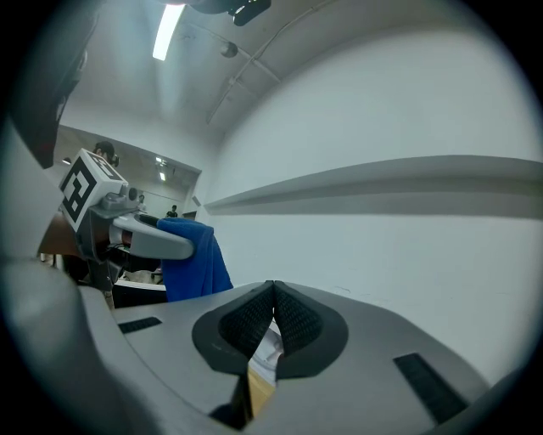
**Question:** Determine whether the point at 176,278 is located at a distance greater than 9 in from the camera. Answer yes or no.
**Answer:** no

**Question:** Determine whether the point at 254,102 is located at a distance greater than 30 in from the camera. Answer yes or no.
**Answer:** yes

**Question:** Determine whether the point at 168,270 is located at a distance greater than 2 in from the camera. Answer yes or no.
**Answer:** yes

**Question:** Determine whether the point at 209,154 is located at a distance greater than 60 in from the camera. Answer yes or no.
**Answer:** yes

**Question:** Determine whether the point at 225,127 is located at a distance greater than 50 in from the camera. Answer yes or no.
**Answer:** yes

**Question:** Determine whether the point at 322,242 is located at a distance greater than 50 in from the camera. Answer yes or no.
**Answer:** no

